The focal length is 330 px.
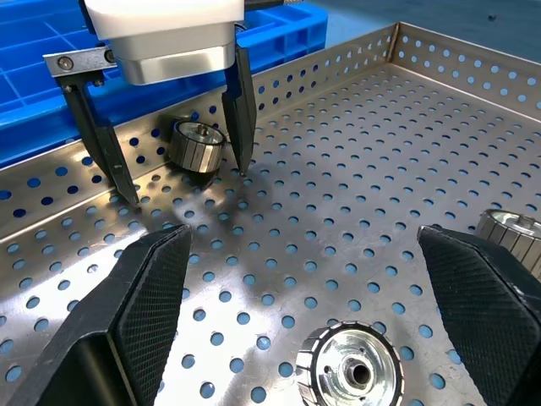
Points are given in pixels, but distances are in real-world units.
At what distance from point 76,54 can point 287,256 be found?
5.57 inches

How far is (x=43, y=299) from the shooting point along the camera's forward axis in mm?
169

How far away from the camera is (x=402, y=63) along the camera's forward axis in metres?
0.35

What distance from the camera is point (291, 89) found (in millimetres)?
286

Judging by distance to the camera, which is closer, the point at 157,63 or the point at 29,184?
the point at 157,63

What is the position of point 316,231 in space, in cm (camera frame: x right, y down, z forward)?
(3.0, 1.6, 19.8)

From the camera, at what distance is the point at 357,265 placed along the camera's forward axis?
182 millimetres

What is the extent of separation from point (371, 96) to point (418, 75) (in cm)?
7.4

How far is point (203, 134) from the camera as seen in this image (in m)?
0.23

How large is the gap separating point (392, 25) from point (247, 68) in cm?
22.6

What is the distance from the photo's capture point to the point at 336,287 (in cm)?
17.4

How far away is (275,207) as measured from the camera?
213 millimetres

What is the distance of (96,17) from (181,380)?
142mm

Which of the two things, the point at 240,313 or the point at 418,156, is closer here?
the point at 240,313

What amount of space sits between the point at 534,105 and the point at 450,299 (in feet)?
0.96

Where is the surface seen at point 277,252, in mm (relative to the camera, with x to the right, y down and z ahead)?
(6, 27, 188)

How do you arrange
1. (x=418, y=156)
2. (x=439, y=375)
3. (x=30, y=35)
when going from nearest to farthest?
(x=439, y=375)
(x=418, y=156)
(x=30, y=35)

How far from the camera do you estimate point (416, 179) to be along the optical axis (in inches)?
9.04

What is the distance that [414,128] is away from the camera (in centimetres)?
27.1

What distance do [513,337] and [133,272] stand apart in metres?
0.07

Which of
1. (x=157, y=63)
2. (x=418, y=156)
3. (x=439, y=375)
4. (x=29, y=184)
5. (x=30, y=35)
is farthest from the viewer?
(x=30, y=35)

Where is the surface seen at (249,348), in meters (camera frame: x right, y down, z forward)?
(-0.008, 0.066, 0.153)

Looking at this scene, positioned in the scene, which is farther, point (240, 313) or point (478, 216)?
point (478, 216)
